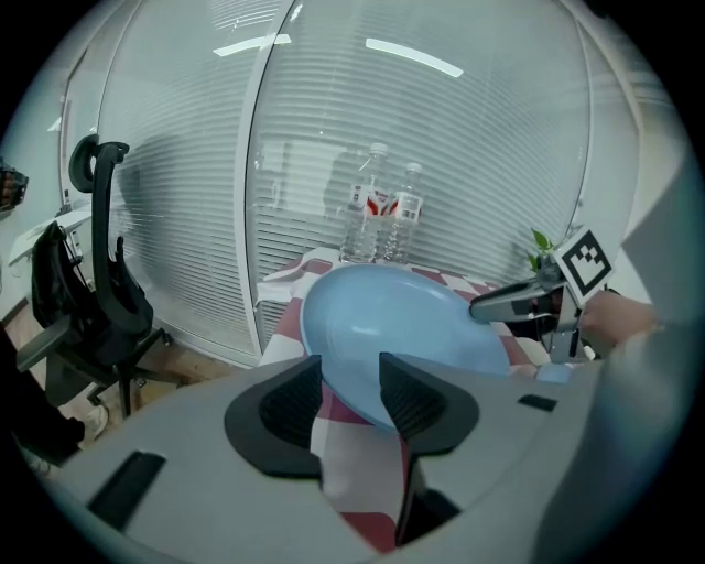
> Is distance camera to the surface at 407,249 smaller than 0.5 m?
yes
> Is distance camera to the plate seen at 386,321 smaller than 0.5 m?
yes
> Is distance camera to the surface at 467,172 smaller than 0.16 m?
no
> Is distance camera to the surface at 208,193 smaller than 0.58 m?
yes
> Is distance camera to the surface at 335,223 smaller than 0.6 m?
yes
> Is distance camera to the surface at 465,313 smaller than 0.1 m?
no
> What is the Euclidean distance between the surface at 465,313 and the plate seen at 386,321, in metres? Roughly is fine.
around 0.12 m
